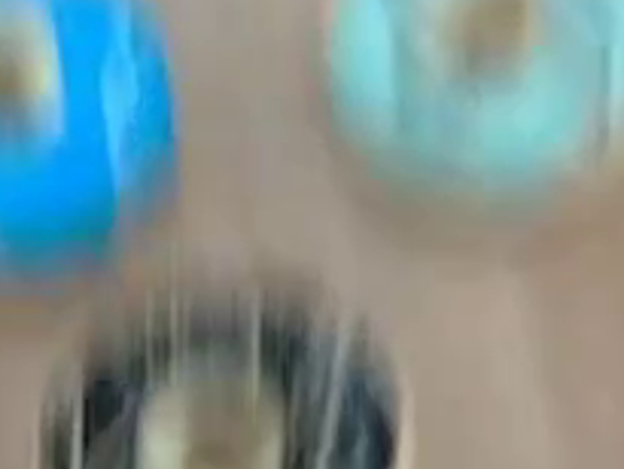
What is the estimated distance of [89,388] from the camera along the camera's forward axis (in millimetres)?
207

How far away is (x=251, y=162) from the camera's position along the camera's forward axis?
255 millimetres

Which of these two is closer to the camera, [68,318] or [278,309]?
[278,309]

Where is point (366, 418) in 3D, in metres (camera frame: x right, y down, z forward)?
(0.011, 0.039, 0.205)

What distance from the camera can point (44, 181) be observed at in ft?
0.72

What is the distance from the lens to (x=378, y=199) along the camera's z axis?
0.25m

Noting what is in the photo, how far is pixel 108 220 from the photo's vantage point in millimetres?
230

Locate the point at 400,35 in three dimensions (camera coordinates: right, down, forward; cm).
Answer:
(2.0, -4.5, 23.4)

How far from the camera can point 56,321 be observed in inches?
9.47

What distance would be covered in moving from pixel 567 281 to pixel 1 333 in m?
0.14

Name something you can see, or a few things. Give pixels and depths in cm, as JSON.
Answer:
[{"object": "chocolate donut", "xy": [223, 452], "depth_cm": 20.4}, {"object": "pale green donut", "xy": [488, 35], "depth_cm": 23.5}]

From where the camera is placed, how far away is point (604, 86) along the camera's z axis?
233 mm

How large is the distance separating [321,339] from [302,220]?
0.05 metres

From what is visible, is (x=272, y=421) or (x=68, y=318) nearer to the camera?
(x=272, y=421)

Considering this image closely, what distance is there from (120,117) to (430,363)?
3.65 inches

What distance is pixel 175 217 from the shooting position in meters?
0.25

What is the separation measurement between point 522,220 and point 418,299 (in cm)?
3.3
